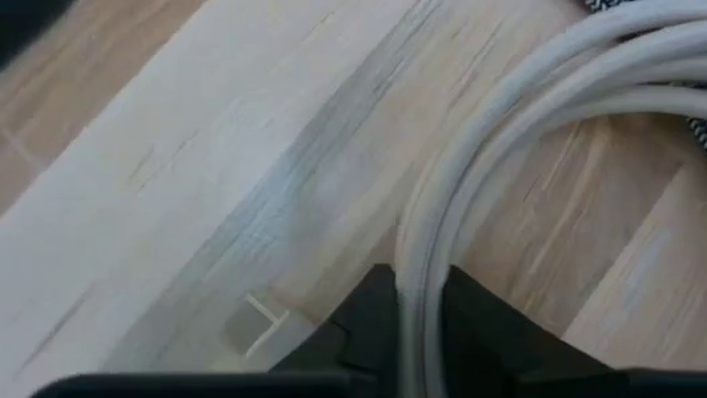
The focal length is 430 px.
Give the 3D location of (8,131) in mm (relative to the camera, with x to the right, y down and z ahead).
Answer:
(-86, -17, 112)

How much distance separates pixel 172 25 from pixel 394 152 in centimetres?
6.7

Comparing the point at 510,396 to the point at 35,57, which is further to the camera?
the point at 35,57

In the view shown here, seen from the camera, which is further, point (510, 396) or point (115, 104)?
point (115, 104)

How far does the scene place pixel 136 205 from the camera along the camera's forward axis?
0.359ft

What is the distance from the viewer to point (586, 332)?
10.6cm

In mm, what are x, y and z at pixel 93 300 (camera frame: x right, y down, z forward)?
(-63, 25, 106)

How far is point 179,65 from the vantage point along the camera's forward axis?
11.5 cm

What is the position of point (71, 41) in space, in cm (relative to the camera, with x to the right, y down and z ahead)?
(-7.2, -4.0, 11.5)

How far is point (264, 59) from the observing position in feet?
0.378

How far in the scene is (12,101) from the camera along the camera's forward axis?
113mm

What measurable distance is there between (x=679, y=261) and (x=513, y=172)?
0.169 ft

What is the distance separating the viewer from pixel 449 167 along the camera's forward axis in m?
0.106

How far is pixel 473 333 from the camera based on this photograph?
0.233 ft

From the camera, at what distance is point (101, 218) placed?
0.358 feet

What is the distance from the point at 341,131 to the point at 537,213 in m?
0.056

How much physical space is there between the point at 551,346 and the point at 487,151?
5.7cm

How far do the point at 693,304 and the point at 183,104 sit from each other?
0.143 m

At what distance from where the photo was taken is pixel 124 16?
0.116 m

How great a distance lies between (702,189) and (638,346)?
0.047 metres

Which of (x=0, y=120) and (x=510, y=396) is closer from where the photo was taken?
(x=510, y=396)
